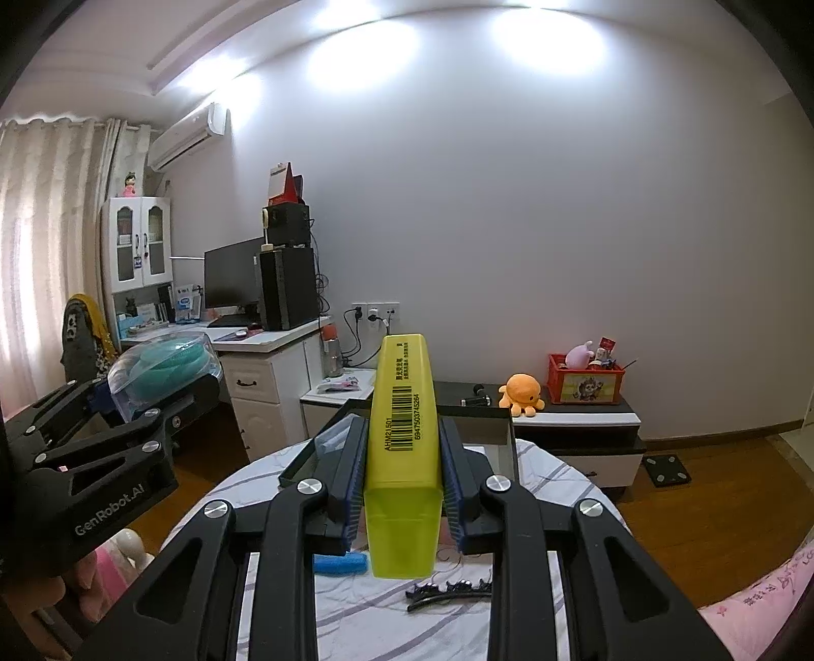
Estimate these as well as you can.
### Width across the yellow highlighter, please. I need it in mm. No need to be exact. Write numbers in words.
twenty-three millimetres

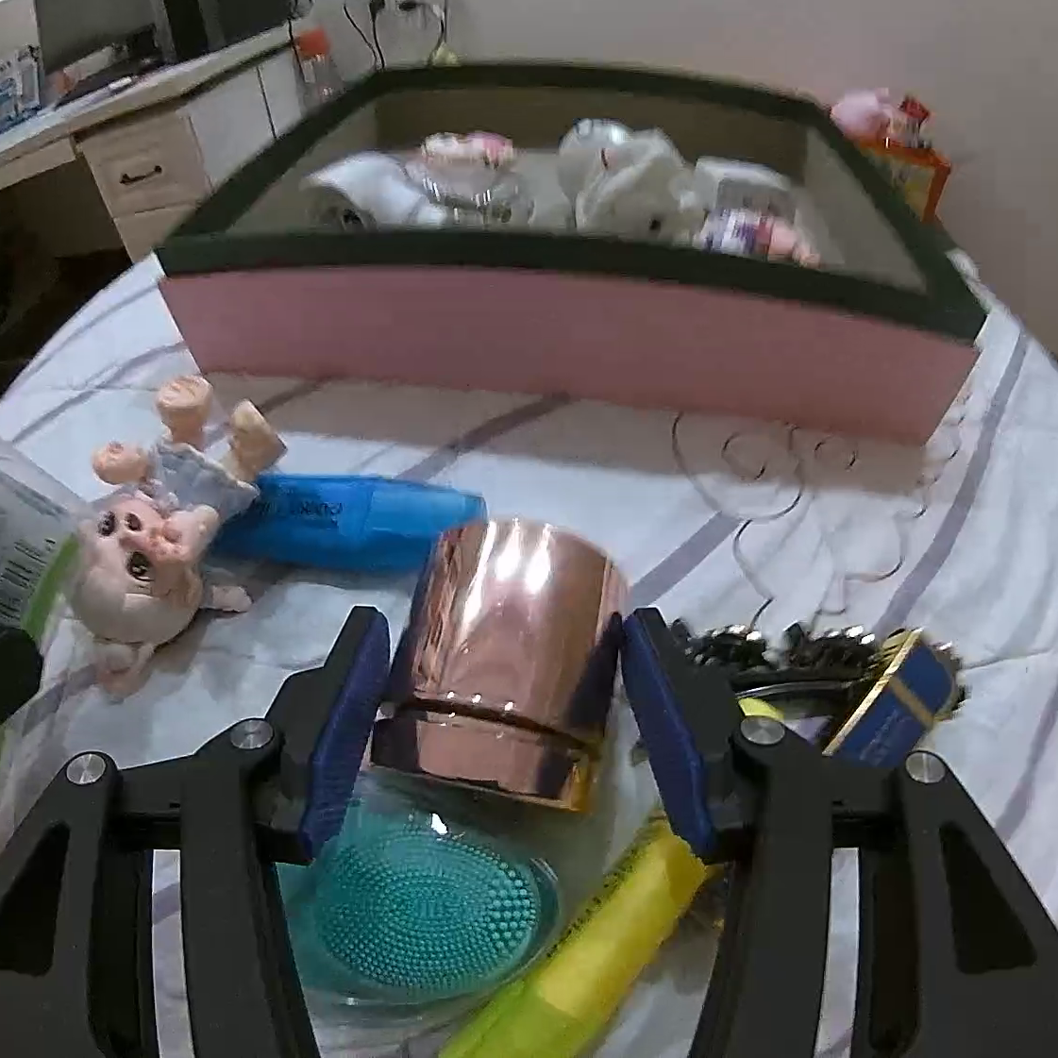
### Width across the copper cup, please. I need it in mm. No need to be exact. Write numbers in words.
forty-one millimetres

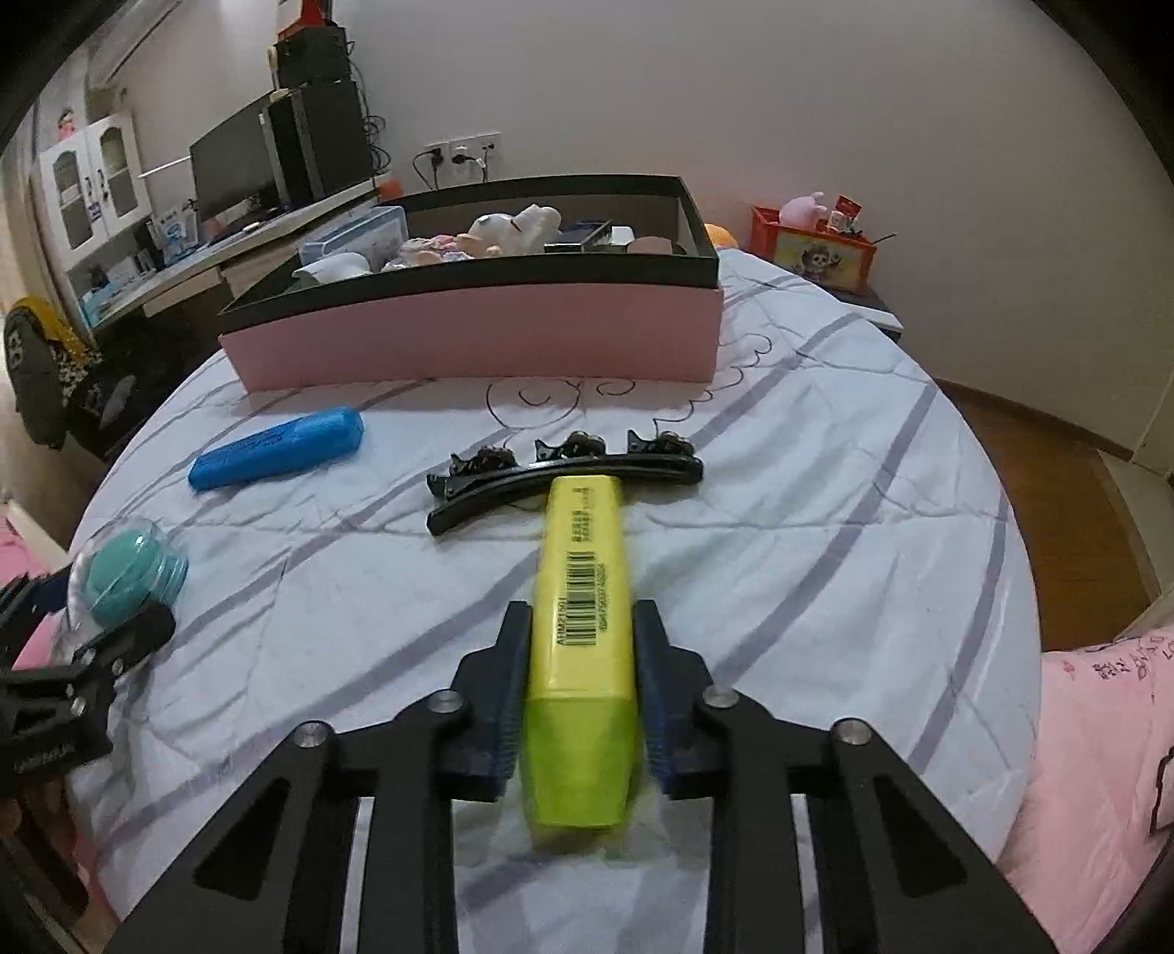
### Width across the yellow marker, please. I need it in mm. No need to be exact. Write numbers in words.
twenty-four millimetres

